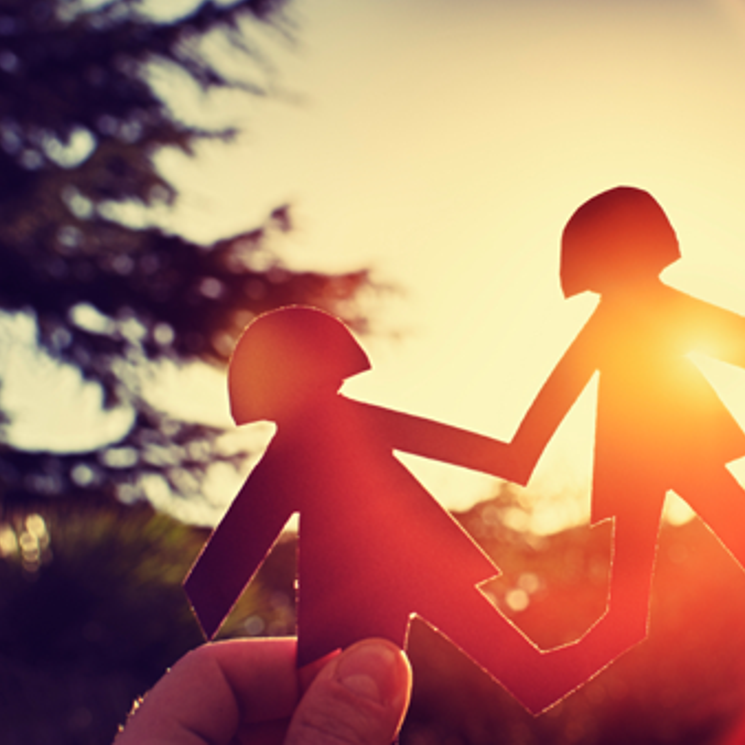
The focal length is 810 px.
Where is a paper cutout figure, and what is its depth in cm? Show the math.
Pixel: (653, 404)
Edge pixels: (618, 188), (644, 633)
Apparent size = sqrt((644 - 618)^2 + (633 - 188)^2) = 446 px
Actual size: about 8.2 cm
Distance = focal length * actual size / apparent size = 810 * 8.2 / 446 = 14.9 cm
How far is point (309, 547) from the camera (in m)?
0.149
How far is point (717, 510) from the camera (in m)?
0.149
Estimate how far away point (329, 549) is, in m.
0.149
